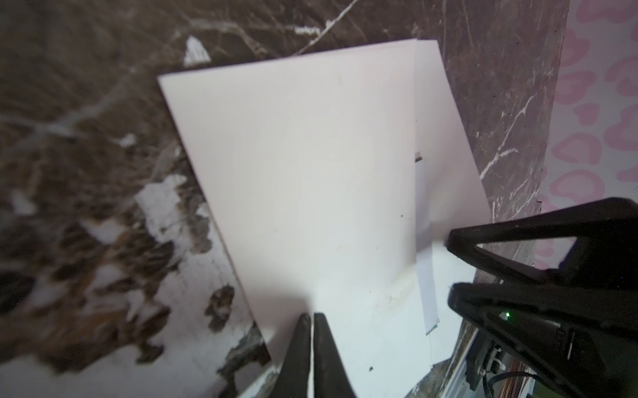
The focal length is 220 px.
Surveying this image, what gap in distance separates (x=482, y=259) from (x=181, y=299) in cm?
16.4

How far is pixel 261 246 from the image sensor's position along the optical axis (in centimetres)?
7.8

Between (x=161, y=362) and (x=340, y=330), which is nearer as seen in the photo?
(x=161, y=362)

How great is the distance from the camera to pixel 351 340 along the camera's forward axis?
119 millimetres

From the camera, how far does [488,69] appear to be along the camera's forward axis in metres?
0.179

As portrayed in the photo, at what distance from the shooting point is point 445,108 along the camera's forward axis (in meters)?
0.144

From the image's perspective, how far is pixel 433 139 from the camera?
0.140 meters

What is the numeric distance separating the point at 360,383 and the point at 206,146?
0.149 metres

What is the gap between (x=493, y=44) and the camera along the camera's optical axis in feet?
0.580

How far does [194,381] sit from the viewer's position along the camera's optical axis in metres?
0.072

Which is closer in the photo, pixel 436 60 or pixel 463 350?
pixel 436 60

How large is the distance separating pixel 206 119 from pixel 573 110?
25.35 inches

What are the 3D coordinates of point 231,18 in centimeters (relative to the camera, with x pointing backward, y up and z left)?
(-6.2, 4.7, 2.2)

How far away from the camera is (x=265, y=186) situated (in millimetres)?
75

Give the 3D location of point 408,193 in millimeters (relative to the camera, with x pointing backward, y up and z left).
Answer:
(-128, 3, -56)

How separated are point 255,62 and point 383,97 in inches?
2.45

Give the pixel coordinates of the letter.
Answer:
(426, 282)

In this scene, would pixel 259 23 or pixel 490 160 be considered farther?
pixel 490 160
